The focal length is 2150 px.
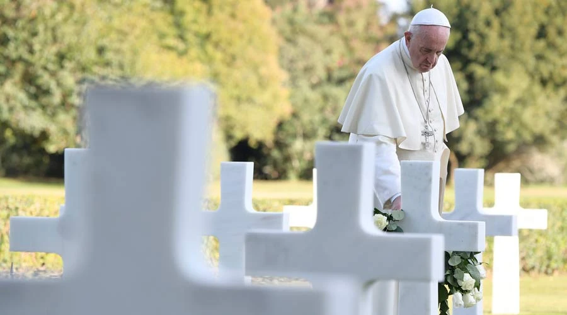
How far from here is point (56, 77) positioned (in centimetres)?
5800

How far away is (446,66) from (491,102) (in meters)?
68.8

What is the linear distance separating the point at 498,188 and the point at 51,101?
43.9m

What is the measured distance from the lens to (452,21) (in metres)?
79.4

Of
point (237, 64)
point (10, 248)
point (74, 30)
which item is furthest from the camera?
point (237, 64)

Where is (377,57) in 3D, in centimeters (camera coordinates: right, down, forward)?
(47, -50, 1082)

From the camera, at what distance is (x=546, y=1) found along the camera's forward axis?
3123 inches

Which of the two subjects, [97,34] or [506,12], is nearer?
[97,34]

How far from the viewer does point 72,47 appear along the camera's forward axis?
54.8m

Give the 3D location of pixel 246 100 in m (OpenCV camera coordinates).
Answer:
(-1.35, -2.05, 77.25)

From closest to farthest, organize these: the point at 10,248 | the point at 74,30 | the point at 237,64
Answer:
1. the point at 10,248
2. the point at 74,30
3. the point at 237,64

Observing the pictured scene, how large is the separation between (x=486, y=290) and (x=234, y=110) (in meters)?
53.9

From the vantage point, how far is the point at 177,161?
365 cm

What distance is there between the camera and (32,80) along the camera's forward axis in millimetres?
58750

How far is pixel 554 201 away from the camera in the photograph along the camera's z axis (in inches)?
1070

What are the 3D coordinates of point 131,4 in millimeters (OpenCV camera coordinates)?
(-4106, -4140, 58062)

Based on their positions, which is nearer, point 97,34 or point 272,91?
point 97,34

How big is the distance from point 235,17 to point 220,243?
2529 inches

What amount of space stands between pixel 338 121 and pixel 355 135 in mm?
397

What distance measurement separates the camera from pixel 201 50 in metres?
75.4

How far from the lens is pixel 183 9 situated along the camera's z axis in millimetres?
73812

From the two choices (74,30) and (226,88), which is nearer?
(74,30)

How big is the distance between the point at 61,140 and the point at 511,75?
76.0ft
